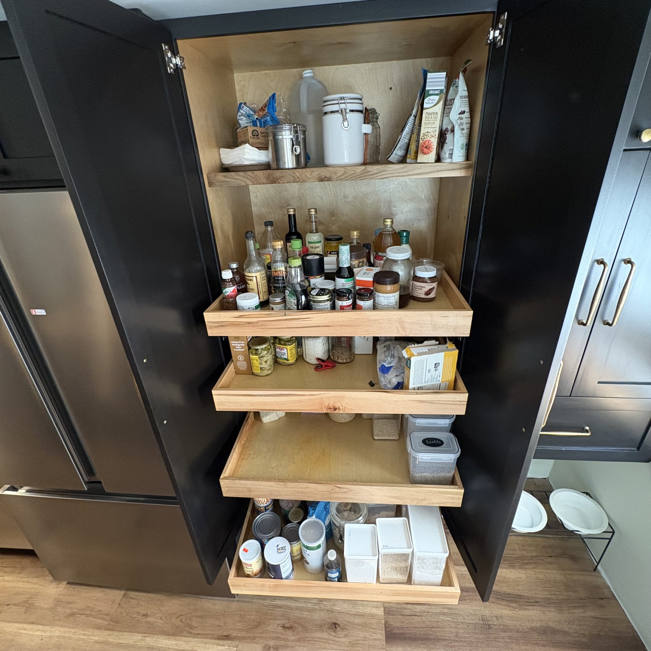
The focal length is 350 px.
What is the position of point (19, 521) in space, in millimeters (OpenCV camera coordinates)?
(-1188, 762, 1359)

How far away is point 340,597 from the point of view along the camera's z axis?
1.22 m

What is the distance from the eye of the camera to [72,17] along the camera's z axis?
0.57 metres

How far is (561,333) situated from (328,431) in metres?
0.90

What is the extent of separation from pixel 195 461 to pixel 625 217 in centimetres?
126

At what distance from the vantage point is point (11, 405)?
109 centimetres

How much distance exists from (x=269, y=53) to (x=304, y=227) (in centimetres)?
50

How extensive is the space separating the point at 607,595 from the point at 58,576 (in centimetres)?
227

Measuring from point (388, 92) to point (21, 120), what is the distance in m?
0.96

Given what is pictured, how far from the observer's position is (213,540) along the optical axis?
1113 millimetres

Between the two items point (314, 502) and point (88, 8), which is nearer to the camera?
point (88, 8)

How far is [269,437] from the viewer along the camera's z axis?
4.31ft

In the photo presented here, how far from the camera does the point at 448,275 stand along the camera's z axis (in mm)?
1118

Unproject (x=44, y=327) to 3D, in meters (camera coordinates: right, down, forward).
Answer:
(-0.75, 0.00, 0.93)

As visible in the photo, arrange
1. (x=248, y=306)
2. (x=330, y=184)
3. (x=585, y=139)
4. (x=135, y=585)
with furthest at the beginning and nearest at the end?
(x=135, y=585), (x=330, y=184), (x=248, y=306), (x=585, y=139)

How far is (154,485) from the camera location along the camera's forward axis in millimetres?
1130

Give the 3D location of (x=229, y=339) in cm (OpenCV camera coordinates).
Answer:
(-30, 4, 109)

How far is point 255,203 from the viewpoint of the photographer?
49.6 inches

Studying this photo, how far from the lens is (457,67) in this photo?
1.00 m

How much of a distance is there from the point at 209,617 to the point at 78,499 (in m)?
0.70

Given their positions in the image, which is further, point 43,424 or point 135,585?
point 135,585

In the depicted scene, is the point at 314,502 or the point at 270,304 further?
the point at 314,502

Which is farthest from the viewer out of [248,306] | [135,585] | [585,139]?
[135,585]
